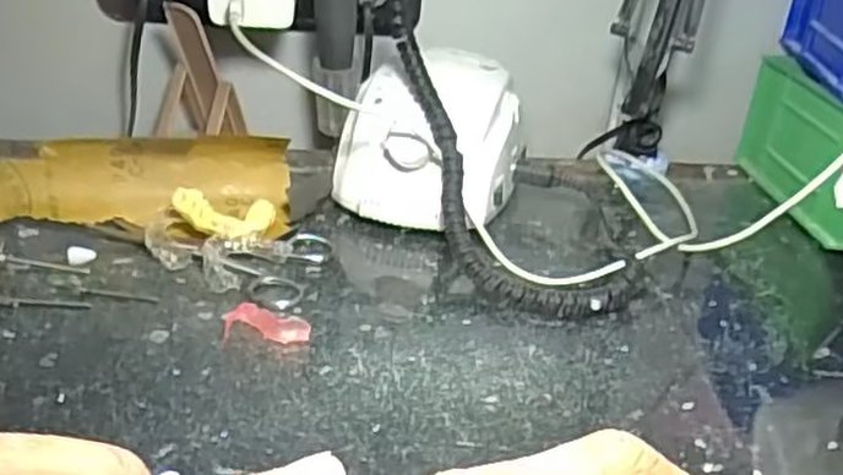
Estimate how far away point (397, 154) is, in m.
0.51
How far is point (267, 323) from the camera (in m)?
0.42
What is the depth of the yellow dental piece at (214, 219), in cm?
49.3
